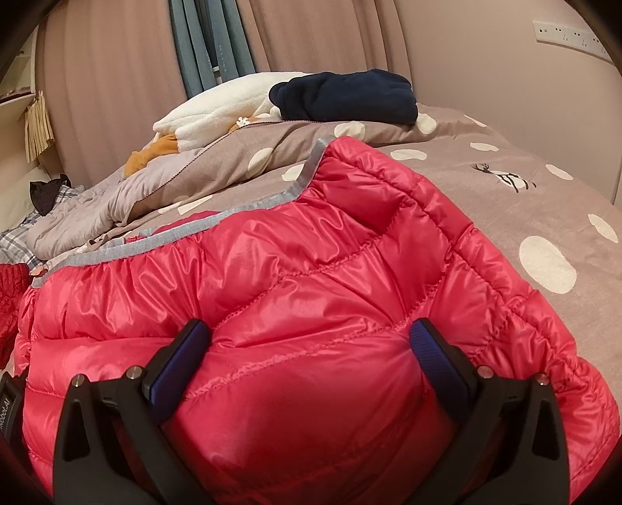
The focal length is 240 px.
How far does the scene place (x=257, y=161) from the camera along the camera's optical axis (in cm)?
38.0

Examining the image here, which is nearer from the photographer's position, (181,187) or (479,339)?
(479,339)

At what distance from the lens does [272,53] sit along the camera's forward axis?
2.708 ft

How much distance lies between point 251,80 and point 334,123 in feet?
1.02

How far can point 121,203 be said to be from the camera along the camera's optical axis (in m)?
0.38

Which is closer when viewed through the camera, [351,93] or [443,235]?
[443,235]

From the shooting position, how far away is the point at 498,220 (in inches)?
7.18

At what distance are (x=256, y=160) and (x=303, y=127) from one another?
117mm

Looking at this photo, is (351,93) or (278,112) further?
(278,112)

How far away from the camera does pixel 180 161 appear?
1.226 ft

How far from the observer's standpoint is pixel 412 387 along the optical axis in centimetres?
8.4

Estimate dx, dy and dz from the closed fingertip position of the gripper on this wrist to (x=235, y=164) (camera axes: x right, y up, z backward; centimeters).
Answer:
(-13.2, 18.9, -24.4)

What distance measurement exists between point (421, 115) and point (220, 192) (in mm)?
445

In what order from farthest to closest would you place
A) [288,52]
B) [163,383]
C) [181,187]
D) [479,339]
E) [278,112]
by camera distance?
[288,52]
[278,112]
[181,187]
[479,339]
[163,383]

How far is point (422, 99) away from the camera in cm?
102.9

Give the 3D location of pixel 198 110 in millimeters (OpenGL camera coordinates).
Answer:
(-292, 367, -479)

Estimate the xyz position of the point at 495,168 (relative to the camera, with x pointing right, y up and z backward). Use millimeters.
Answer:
(281, 131, -267)

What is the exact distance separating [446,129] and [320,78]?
11.67 inches

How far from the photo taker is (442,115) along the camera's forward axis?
43.2 cm

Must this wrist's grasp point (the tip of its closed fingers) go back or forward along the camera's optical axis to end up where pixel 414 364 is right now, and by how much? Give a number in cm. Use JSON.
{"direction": "back", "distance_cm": 3.6}

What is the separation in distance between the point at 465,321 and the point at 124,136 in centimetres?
150.9

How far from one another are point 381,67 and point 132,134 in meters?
1.39

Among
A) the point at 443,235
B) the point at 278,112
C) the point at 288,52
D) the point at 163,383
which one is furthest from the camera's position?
the point at 288,52

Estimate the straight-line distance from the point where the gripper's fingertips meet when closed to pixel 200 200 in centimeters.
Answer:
33.1

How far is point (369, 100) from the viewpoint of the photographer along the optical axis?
15.45 inches

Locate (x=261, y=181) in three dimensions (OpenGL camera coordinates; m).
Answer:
(-0.082, 0.118, -0.370)

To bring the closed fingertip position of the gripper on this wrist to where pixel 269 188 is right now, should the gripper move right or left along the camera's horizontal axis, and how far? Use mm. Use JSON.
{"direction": "left", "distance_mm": 64}
